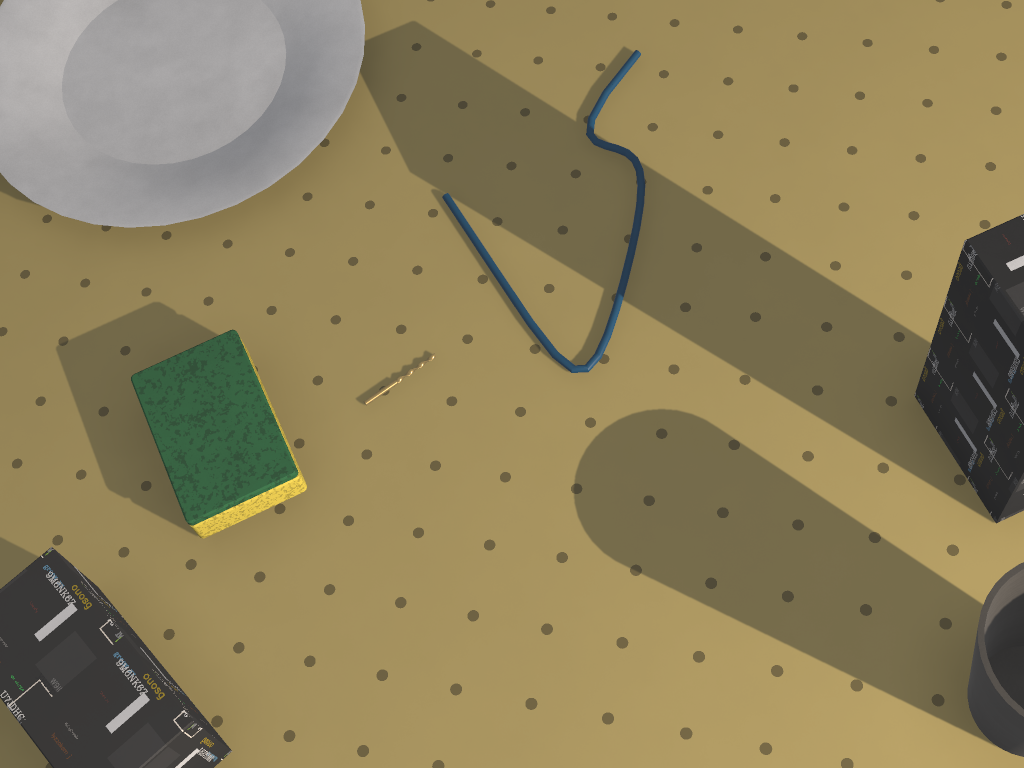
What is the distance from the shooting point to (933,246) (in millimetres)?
892

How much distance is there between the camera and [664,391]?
2.854 ft

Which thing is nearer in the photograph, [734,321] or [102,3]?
[734,321]

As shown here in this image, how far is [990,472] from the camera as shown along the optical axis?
79.0 centimetres

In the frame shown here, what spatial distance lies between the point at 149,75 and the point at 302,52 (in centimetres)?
10.6

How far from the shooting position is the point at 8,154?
975 mm

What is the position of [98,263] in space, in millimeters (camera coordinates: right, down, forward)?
(-264, -77, 950)

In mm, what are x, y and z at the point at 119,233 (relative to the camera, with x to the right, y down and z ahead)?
(-252, -97, 958)

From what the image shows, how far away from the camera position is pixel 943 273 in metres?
0.88

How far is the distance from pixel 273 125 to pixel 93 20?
0.17 meters

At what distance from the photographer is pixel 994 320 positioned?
0.70 m

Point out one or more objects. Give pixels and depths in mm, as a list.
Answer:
- sponge (217, 434): 857 mm

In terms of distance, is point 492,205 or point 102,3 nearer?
point 492,205

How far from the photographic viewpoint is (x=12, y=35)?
1020mm

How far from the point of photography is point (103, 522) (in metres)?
0.87

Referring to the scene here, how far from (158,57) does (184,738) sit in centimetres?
48.5

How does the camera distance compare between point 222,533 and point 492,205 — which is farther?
point 492,205

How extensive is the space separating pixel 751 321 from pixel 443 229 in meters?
0.20
